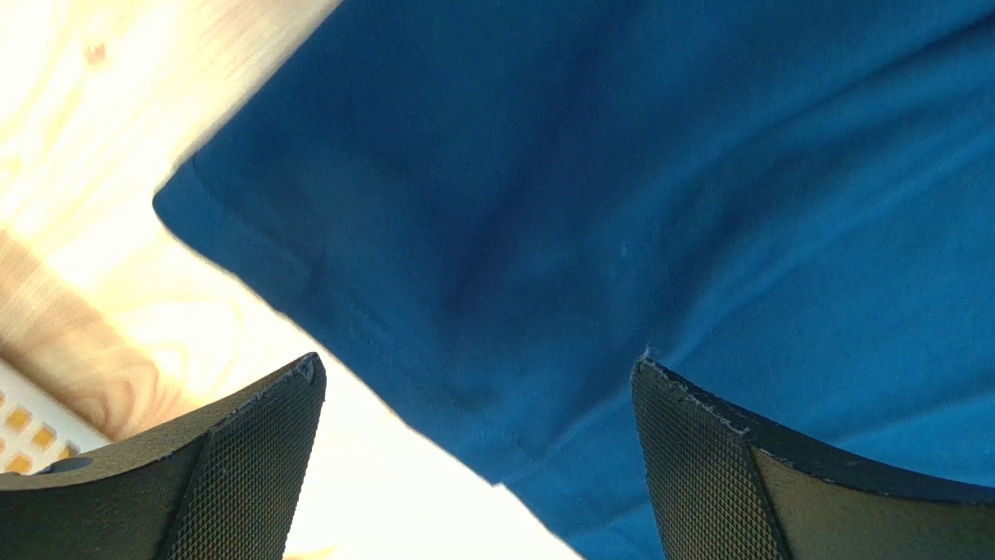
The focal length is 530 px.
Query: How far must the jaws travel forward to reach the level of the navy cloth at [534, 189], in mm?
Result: 33 millimeters
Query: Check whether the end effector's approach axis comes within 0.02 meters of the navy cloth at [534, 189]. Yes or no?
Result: No
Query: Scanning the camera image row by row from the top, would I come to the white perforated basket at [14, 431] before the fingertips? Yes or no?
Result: No
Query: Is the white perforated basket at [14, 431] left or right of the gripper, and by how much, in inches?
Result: Left 6.3 inches
